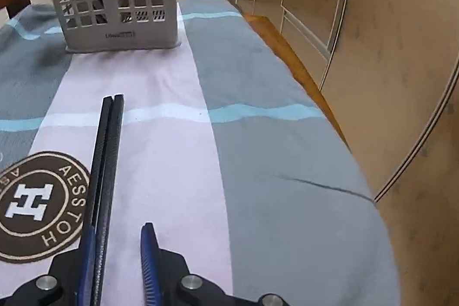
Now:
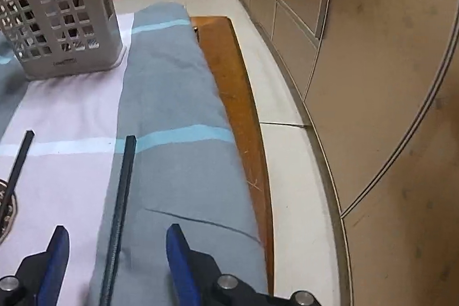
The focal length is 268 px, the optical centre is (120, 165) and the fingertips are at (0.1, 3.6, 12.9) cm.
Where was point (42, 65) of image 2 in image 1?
[90, 37]
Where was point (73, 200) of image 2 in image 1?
[173, 167]
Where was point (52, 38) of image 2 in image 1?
[113, 5]
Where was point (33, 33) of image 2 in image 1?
out of view
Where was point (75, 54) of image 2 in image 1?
[135, 27]
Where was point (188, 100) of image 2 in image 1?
[271, 80]
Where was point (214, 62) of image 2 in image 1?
[275, 52]
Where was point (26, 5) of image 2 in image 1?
out of view
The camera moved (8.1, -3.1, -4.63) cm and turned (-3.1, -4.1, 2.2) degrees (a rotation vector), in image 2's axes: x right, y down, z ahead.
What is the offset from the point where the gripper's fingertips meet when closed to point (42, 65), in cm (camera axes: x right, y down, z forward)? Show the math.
Same point in image 1: (90, 37)
Lens distortion: too large to triangulate
Depth ~ 31.6 cm
Right of the camera ~ -10.0 cm
Down from the camera ~ -12.7 cm
From the fingertips = (right, down, depth) - fingertips = (-10.0, -12.7, 31.6) - (0.1, 3.6, 12.9) = (-10.1, -16.3, 18.7) cm
Between the fingers? no
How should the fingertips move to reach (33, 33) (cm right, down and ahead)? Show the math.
Same point in image 1: out of view, so can't triangulate
Depth ~ 27.6 cm
Right of the camera ~ -10.2 cm
Down from the camera ~ -15.5 cm
From the fingertips = (right, down, depth) - fingertips = (-10.2, -15.5, 27.6) - (0.1, 3.6, 12.9) = (-10.3, -19.1, 14.7) cm
Between the fingers? no
